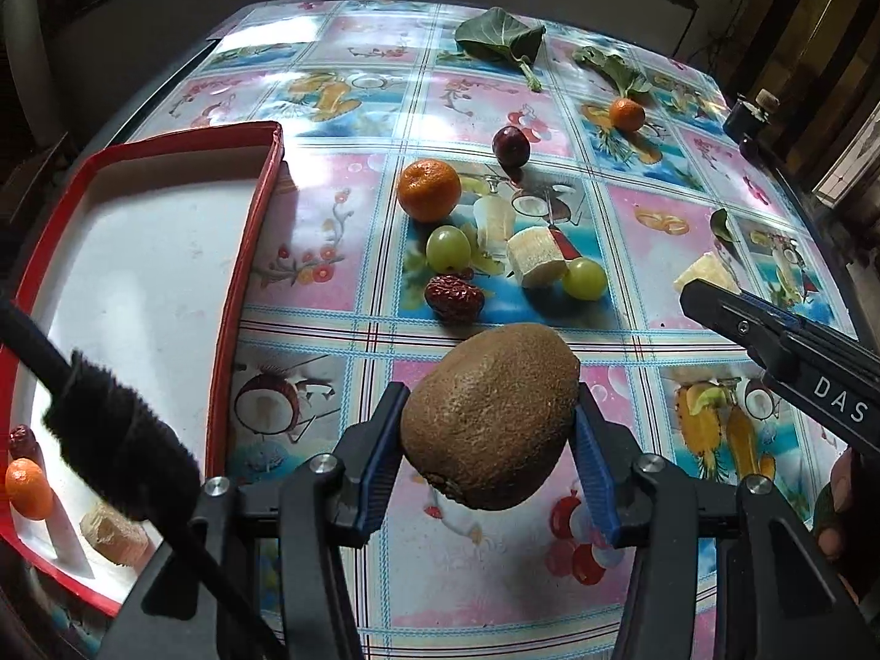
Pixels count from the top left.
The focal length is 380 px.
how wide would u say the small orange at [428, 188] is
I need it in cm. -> 3.6 centimetres.
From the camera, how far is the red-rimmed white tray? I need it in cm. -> 17.5 centimetres.
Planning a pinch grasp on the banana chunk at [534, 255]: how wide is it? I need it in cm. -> 2.7 centimetres.
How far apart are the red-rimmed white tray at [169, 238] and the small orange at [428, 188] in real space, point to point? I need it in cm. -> 17.3 centimetres.
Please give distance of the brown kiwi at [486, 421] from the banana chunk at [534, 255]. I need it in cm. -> 11.7 centimetres.
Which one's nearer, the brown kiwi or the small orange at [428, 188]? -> The brown kiwi.
